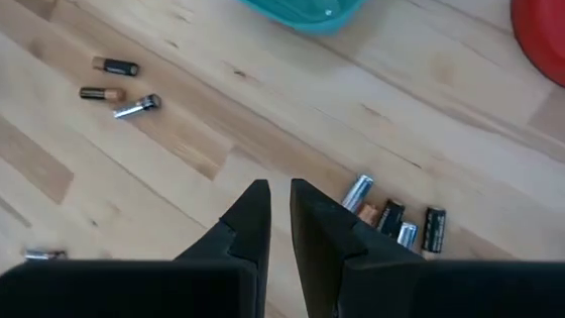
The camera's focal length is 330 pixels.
Aligning the claw with the black-and-copper cylindrical battery at (115, 66) in the gripper frame takes 14 centimetres to the left and 1 centimetre up.
To reach the silver battery at (357, 193), the hand has to go right.
The camera's distance to the black-and-copper cylindrical battery at (115, 66) comes out to 33 centimetres.
The approach depth from the fingertips to the silver battery at (357, 193) is about 14 centimetres.
